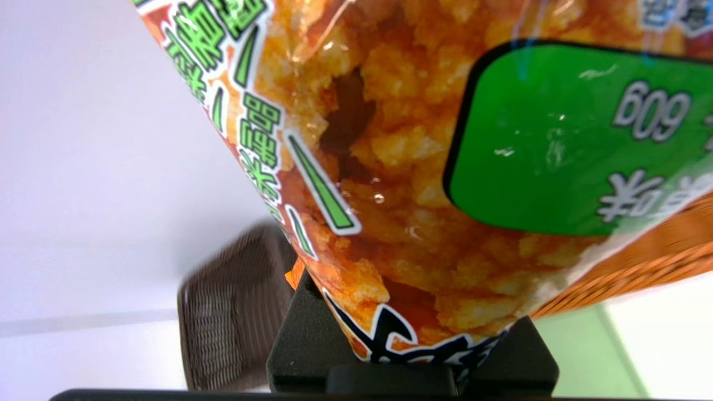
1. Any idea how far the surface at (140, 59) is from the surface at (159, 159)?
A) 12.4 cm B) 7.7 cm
A
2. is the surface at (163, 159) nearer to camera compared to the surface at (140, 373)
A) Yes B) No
A
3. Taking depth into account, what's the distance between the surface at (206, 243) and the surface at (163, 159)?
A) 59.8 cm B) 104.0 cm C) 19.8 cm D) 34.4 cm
C
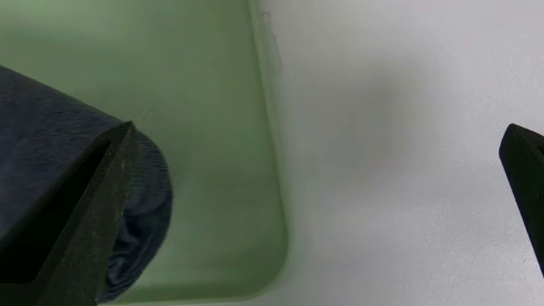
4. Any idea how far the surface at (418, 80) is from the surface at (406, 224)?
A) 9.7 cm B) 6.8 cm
B
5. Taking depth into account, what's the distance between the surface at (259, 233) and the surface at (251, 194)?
2.1 cm
